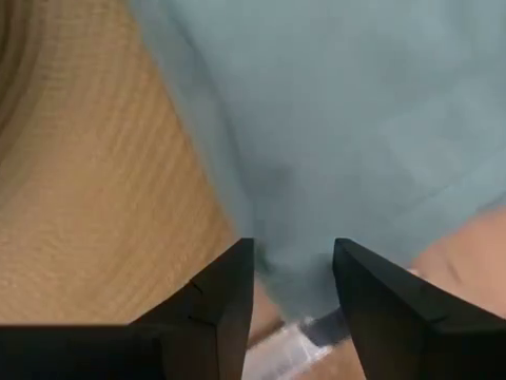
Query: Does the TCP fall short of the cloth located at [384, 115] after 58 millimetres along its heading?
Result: No.
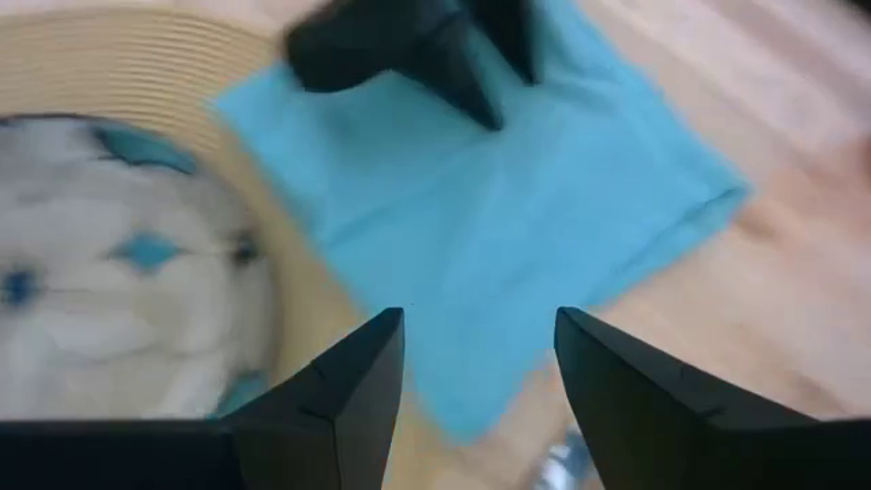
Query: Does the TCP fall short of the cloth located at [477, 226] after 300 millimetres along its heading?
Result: No.
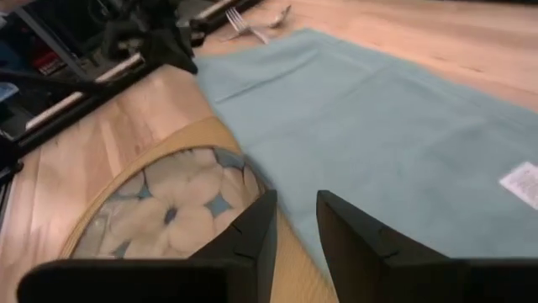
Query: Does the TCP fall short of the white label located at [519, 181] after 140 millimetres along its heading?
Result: No.
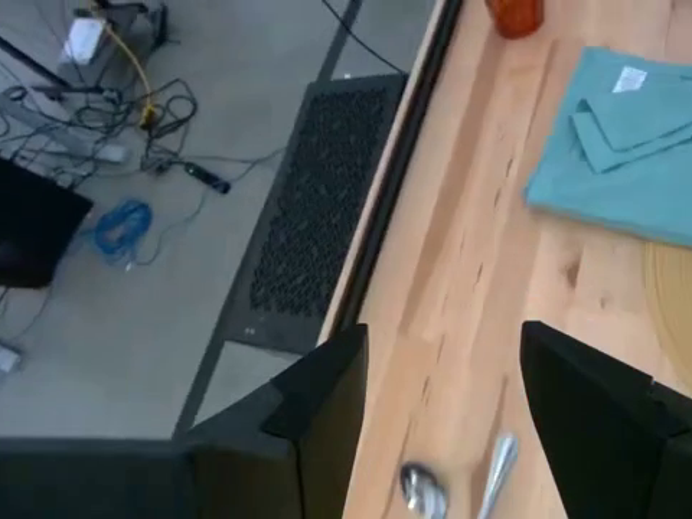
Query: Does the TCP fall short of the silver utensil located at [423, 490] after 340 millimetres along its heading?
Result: No.
